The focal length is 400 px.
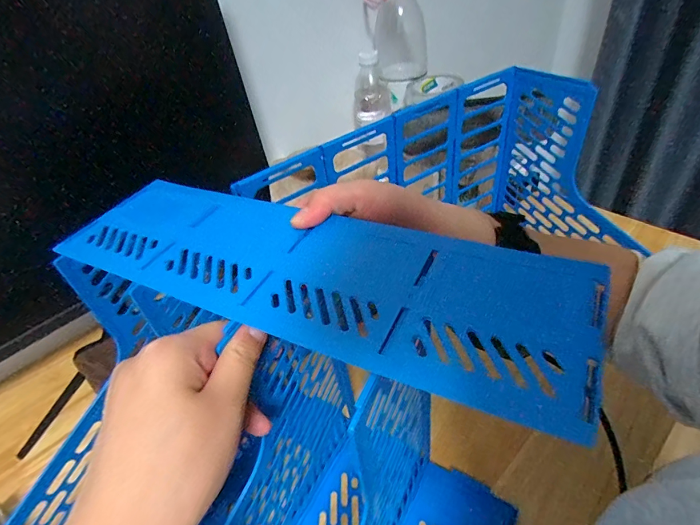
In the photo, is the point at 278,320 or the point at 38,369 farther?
the point at 38,369

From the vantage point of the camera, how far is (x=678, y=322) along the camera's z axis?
24.2 cm

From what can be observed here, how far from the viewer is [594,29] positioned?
699mm

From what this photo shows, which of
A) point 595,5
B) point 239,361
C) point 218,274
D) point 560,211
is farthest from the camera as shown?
point 595,5

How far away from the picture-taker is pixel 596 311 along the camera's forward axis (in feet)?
0.573

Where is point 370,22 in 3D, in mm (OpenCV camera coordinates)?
(34, -387, 644)

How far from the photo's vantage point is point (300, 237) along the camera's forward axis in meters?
0.245

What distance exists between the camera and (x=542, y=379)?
158mm

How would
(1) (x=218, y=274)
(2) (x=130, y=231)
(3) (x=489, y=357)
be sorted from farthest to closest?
(2) (x=130, y=231) > (1) (x=218, y=274) > (3) (x=489, y=357)

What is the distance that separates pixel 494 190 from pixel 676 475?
36.0cm

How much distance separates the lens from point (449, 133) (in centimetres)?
41.3

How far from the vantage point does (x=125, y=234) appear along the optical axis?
27.4 centimetres

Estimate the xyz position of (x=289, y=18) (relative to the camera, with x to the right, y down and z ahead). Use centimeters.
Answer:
(-10.4, -41.7, 68.4)

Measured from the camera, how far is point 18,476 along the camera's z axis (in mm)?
416

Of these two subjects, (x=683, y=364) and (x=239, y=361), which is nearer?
(x=239, y=361)

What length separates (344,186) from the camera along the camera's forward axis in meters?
0.249

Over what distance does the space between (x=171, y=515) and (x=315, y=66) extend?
0.761m

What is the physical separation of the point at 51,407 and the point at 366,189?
1.575 ft

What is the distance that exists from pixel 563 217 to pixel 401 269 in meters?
0.327

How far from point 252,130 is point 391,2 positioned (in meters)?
0.316

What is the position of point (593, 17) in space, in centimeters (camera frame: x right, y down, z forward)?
(40.6, -40.9, 66.6)

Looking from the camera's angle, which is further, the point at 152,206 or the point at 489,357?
the point at 152,206

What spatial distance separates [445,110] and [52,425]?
21.72 inches
